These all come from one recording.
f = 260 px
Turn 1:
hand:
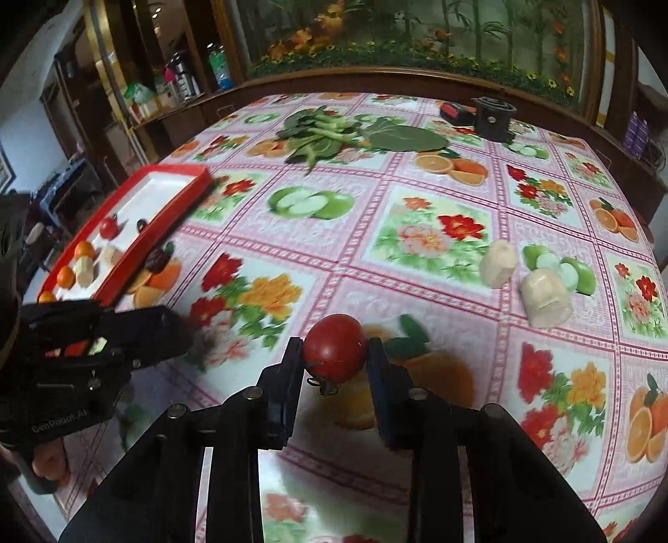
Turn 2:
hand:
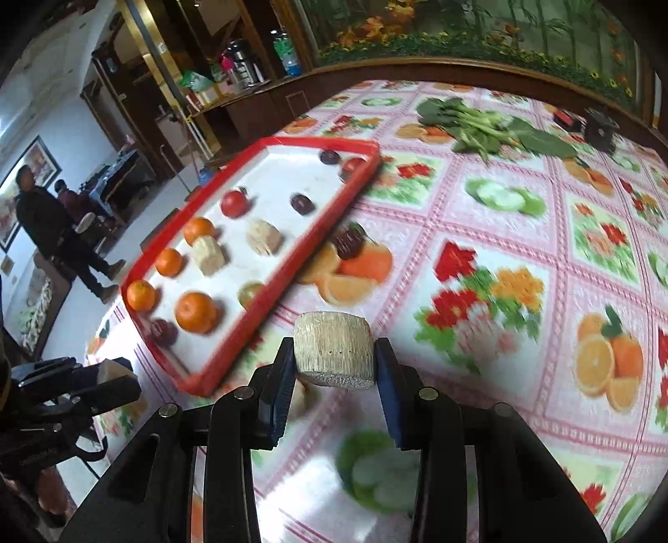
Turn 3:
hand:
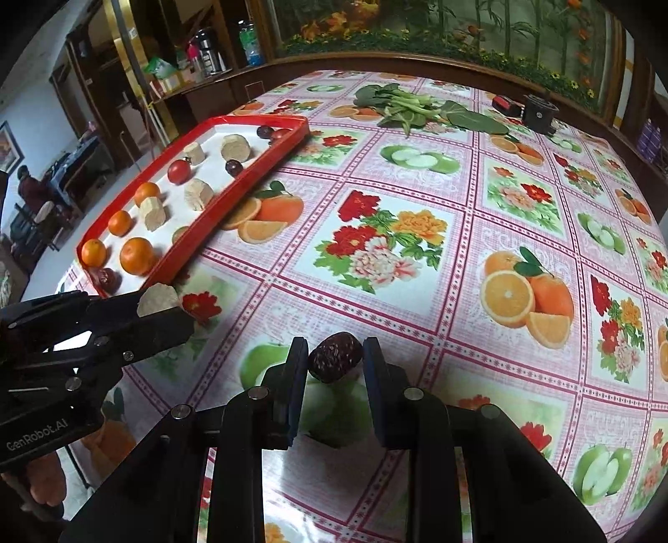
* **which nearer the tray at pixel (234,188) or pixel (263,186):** The tray at pixel (234,188)
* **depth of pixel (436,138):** 265 mm
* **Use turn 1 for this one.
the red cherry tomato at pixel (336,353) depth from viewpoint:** 103 mm
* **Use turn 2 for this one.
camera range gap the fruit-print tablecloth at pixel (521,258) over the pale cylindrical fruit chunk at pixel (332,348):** 61 mm
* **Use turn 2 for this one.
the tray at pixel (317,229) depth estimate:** 202 mm
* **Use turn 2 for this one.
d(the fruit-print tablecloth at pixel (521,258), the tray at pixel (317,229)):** 165 mm
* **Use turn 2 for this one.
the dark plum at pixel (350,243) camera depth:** 200 mm
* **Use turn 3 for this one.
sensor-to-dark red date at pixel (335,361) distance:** 115 mm
